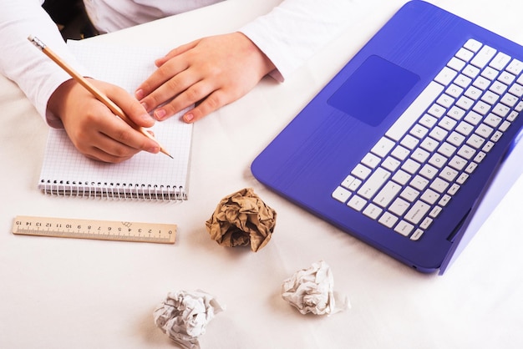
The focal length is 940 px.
In camera coordinates, the point at (x=399, y=53) has a depth of 1044 mm.
The 3D distance between the pencil near (x=93, y=90) and the laptop keyboard near (x=437, y=141) comes to 353 mm.
The distance separating the white crumpled paper ball near (x=313, y=290) and the spiral notebook near (x=134, y=169) is roughly 227 mm.
The depth of the crumpled paper ball near (x=242, y=220) is 892 mm.
A straight line from the point at (x=399, y=53) to the crumpled paper ball near (x=242, y=220) would be 291 mm long.
Between the point at (x=237, y=58) and the point at (x=231, y=73), the distance is 20 mm.
